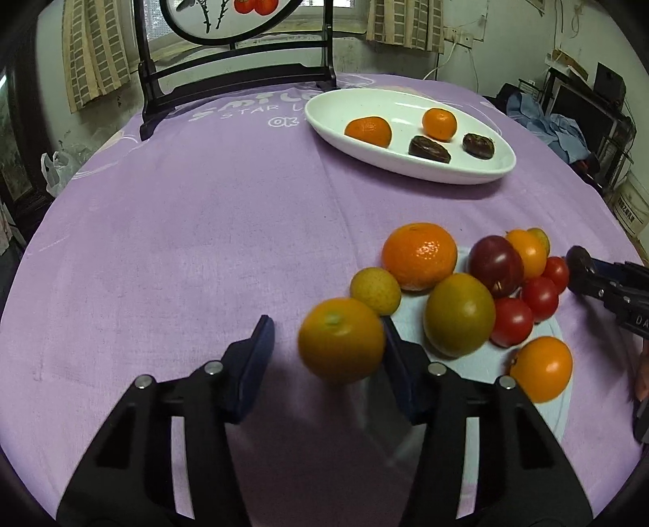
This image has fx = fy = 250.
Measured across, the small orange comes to 3.4 centimeters.
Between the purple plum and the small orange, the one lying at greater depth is the purple plum.
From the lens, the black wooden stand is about 34.7 centimeters away.
